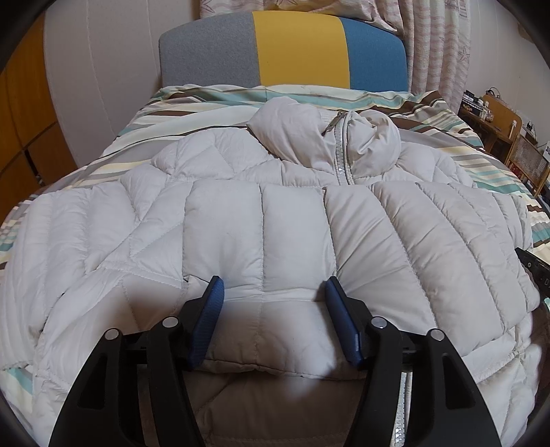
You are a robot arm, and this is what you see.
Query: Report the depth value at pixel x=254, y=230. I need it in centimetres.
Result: 12.1 centimetres.
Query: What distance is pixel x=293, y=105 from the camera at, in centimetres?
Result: 19.1 centimetres.
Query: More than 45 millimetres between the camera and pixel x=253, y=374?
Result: Yes.
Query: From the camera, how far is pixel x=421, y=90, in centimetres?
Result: 76.8 centimetres.
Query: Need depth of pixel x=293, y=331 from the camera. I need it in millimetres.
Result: 83 millimetres.
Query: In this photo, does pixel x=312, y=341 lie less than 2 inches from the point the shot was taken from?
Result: No.
